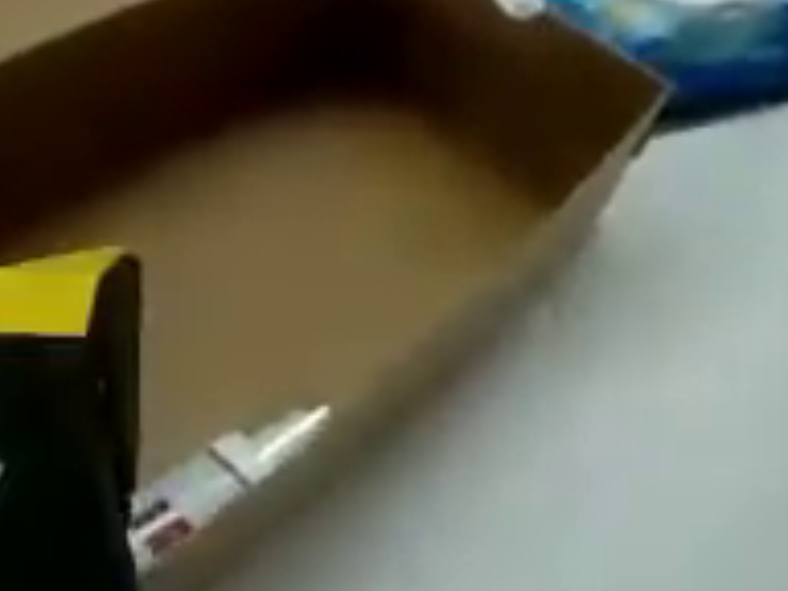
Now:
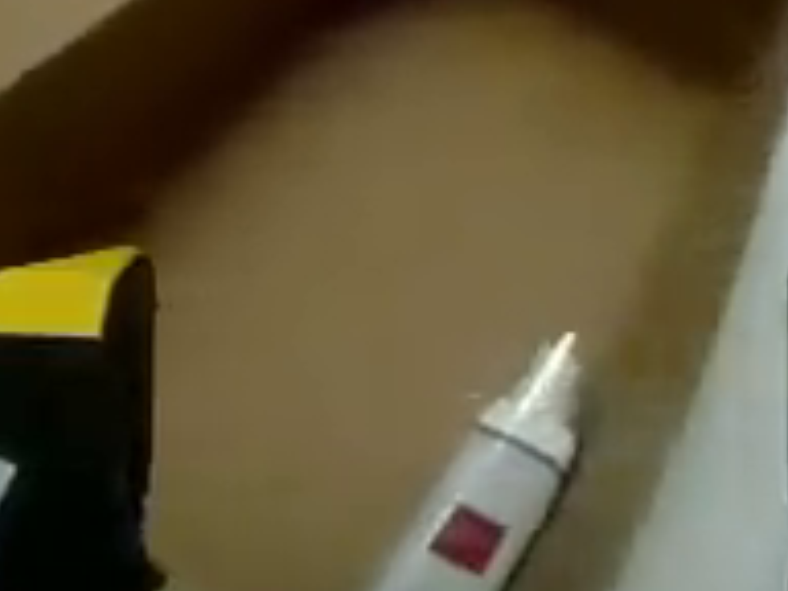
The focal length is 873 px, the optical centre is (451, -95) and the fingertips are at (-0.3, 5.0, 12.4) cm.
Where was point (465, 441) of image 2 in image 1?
[194, 459]
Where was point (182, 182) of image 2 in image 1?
[55, 228]
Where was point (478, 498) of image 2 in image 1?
[197, 518]
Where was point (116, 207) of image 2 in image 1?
out of view
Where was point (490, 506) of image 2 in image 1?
[203, 529]
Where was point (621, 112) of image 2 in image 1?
[446, 219]
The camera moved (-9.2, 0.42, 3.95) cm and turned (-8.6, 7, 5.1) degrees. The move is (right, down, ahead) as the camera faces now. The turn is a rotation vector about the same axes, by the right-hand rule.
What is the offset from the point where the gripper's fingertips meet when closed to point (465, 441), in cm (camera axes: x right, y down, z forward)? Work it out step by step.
Match in image 1: (194, 459)
Lens distortion: too large to triangulate
Depth by eye: about 19.1 cm
Right of the camera: about 0.4 cm
Down from the camera: about 13.6 cm
Offset = (right, down, depth) - fingertips = (0.4, 13.6, 19.1) - (-0.3, 5.0, 12.4) = (0.7, 8.6, 6.7) cm
Between the fingers? no
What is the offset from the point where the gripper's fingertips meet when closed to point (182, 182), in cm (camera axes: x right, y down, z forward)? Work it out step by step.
Match in image 1: (55, 228)
Lens distortion: too large to triangulate
Depth by eye: about 25.1 cm
Right of the camera: about -8.3 cm
Down from the camera: about 8.5 cm
Offset = (right, down, depth) - fingertips = (-8.3, 8.5, 25.1) - (-0.3, 5.0, 12.4) = (-8.0, 3.5, 12.7) cm
Between the fingers? no
